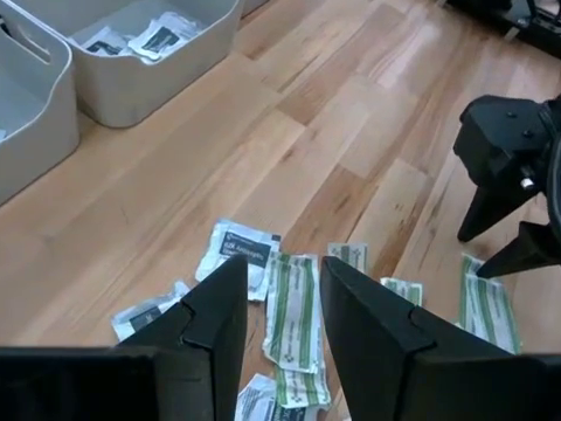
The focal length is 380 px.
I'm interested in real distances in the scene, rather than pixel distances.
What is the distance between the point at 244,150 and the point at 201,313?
0.916ft

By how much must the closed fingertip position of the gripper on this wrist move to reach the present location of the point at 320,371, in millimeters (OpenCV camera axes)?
(25, 86, 141)

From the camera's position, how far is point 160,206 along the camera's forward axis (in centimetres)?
28.8

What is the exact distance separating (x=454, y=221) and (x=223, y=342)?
0.332 meters

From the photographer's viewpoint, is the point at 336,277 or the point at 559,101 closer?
the point at 336,277

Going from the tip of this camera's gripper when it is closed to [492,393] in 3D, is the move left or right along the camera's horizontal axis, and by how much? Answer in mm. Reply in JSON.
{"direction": "right", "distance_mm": 22}

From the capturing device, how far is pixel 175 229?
28.1 centimetres

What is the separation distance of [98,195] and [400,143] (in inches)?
11.39

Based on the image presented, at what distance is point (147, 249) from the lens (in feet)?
0.876

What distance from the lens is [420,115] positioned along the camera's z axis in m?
0.424

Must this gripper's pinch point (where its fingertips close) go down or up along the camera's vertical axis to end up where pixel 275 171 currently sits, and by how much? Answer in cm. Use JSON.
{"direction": "up", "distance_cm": 5.4}

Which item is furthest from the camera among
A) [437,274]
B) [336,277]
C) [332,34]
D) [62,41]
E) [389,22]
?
[389,22]

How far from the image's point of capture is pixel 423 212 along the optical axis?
0.352 meters

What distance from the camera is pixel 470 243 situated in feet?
1.134

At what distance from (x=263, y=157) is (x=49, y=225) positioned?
180 millimetres

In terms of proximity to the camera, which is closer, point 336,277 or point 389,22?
point 336,277

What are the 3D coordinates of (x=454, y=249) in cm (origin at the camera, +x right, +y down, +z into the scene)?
(14.9, 3.4, 33.8)

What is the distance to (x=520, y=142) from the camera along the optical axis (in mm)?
246

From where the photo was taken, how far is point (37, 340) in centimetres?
21.9

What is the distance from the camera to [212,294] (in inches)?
3.10

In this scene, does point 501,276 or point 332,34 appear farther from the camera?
point 332,34

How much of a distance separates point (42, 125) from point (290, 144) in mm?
203

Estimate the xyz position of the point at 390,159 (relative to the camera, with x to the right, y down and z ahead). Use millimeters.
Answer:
(106, -49, 377)

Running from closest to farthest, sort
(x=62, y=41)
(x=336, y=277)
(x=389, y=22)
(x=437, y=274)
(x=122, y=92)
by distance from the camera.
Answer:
(x=336, y=277)
(x=62, y=41)
(x=122, y=92)
(x=437, y=274)
(x=389, y=22)

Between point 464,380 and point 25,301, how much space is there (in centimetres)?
26.2

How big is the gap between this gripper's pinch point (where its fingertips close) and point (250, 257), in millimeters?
174

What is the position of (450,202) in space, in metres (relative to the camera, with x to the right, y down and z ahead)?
(0.158, -0.007, 0.366)
